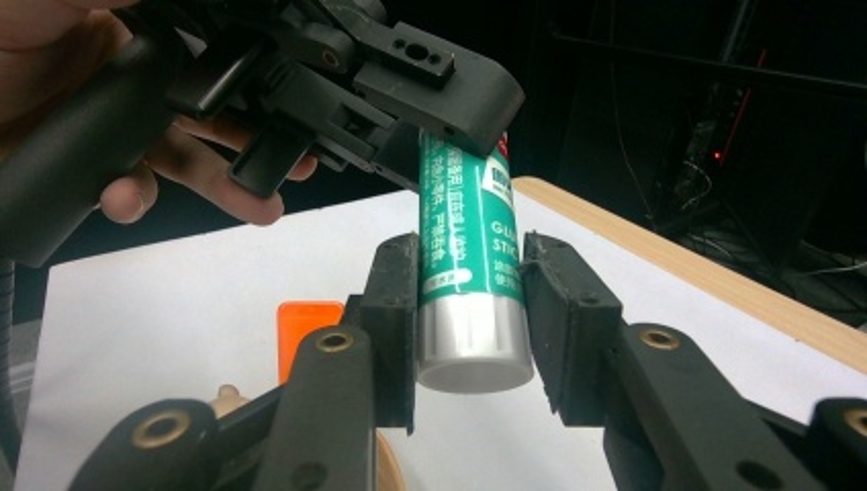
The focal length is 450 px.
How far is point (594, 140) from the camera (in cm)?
150.5
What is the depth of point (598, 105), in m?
1.451
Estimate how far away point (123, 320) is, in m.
0.339
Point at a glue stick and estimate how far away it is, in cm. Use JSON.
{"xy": [473, 342], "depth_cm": 8.0}
